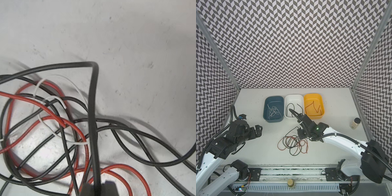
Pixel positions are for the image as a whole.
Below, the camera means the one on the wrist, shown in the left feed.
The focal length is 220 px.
How much distance separates the camera from point (x=36, y=117)? Answer: 21.5 cm
How far into the scene is point (x=31, y=147), counting from the camera? Answer: 21.7 cm
Estimate the true distance between point (x=24, y=98) and point (x=36, y=117). Answer: 2.5 cm
I want to know how far point (x=39, y=44) is from the camera. Answer: 21.2 cm
Guess how far point (x=194, y=87) is from the lens. Answer: 19.0 cm
